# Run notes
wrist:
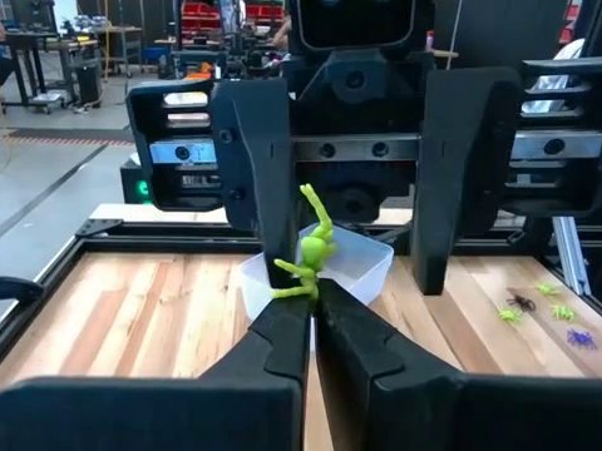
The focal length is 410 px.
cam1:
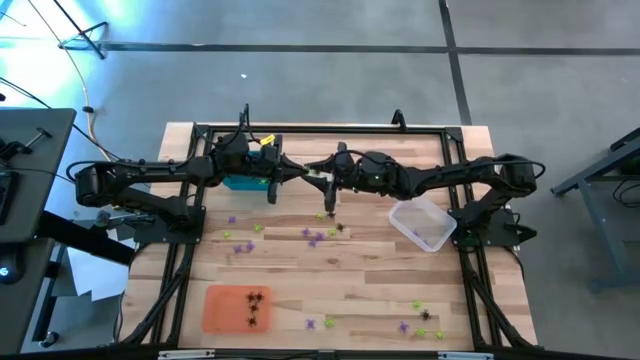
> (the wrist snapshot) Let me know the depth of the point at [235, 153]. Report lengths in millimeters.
152
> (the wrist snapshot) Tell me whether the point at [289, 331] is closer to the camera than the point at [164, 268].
yes
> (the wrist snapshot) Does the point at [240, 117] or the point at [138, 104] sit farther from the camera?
point at [138, 104]
